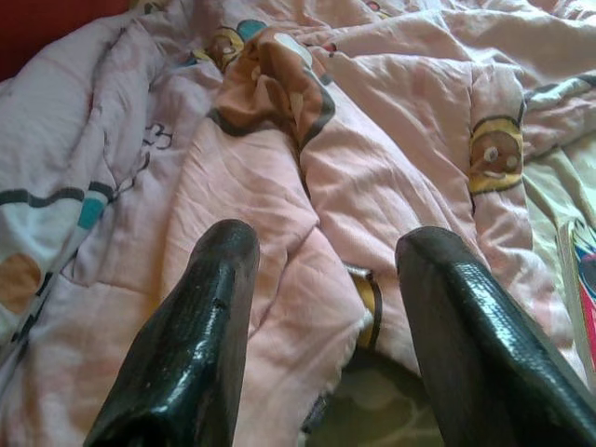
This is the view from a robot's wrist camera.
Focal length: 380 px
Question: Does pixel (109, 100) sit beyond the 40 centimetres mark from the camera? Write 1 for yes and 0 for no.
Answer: 0

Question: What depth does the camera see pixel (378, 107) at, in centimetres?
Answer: 33.7 centimetres

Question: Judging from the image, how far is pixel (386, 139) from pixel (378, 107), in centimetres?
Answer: 6.2 centimetres

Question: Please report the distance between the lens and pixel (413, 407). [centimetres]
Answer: 22.2 centimetres

